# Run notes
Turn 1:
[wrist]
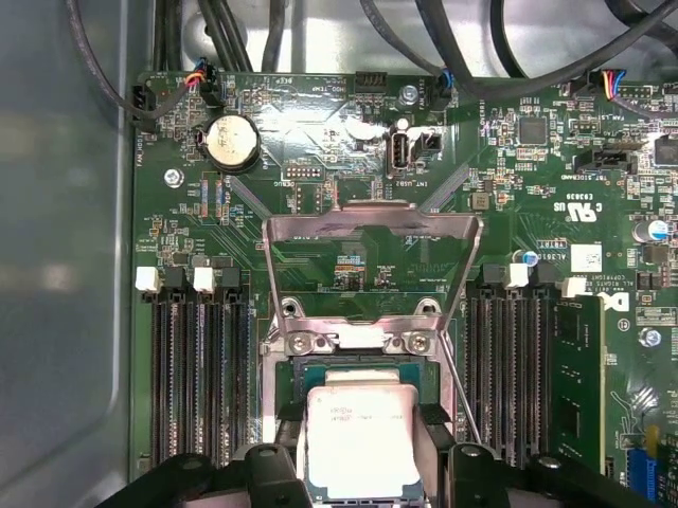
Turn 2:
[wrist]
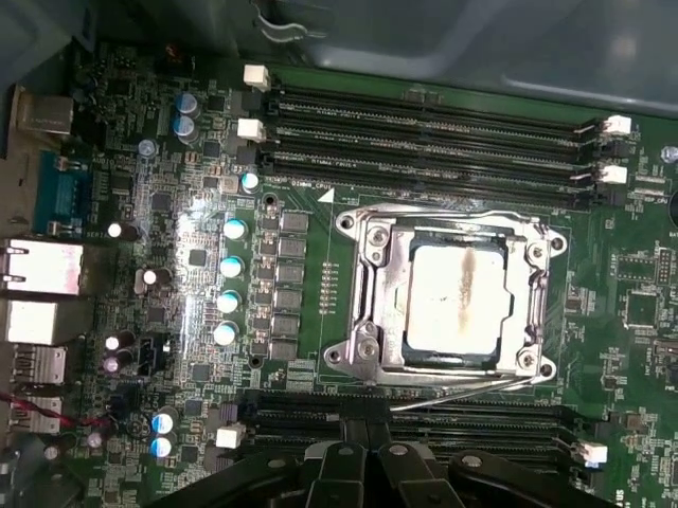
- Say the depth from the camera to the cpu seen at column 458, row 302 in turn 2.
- 0.174 m
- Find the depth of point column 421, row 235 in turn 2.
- 0.175 m
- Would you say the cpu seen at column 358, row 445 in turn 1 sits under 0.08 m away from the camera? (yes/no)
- no
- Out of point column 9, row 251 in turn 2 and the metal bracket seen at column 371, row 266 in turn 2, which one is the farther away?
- the metal bracket seen at column 371, row 266 in turn 2
